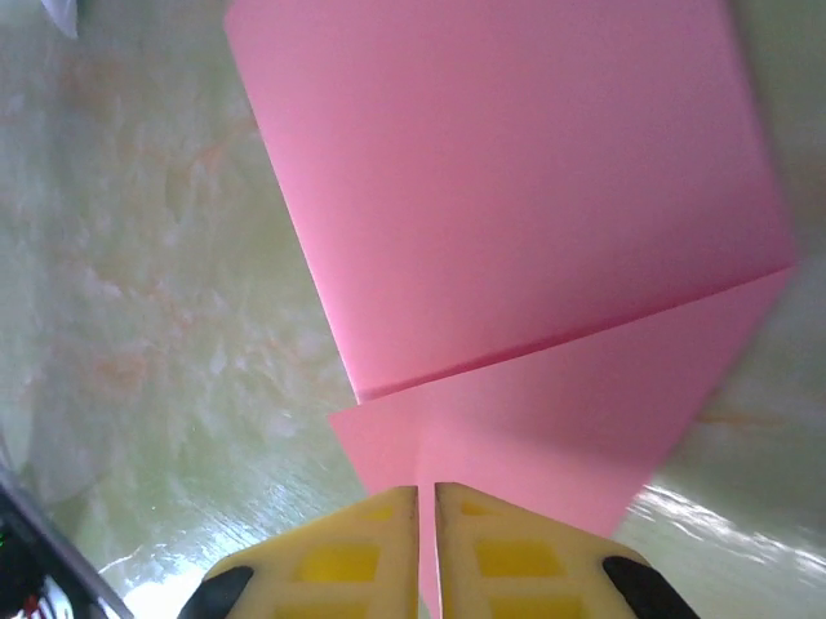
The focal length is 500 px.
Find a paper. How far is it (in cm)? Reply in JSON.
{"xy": [532, 192], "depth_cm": 10.9}
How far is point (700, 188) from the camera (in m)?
0.09
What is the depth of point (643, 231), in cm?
9.7
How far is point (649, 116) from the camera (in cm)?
9.3
